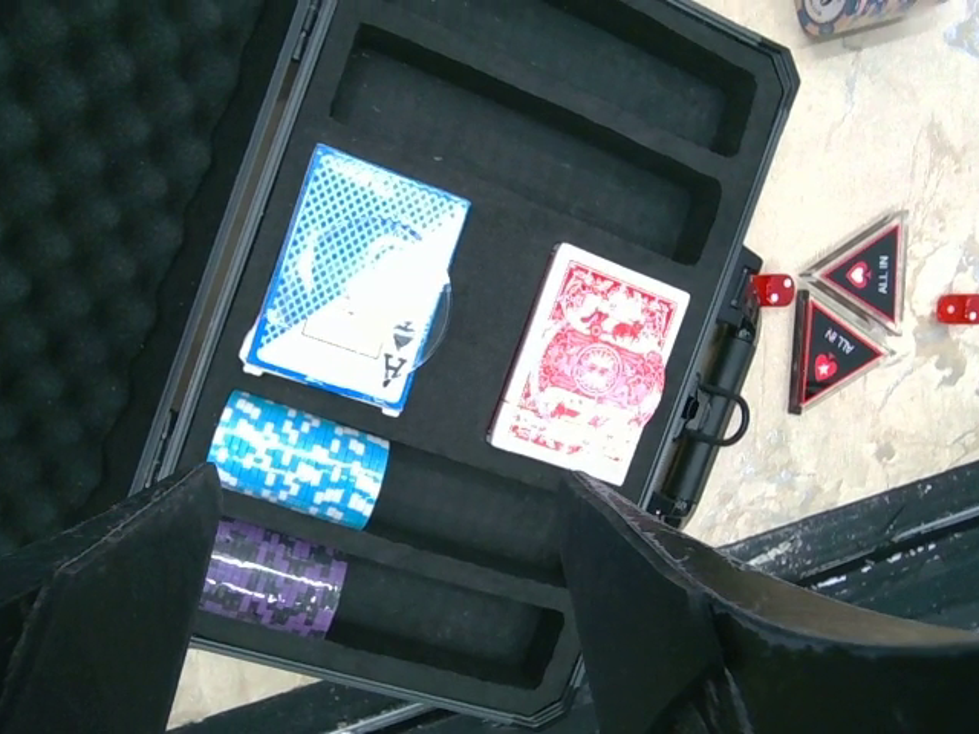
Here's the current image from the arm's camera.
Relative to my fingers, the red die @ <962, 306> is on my right.
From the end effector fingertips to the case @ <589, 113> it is 0.205 metres.
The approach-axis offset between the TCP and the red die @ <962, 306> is 0.197 metres.
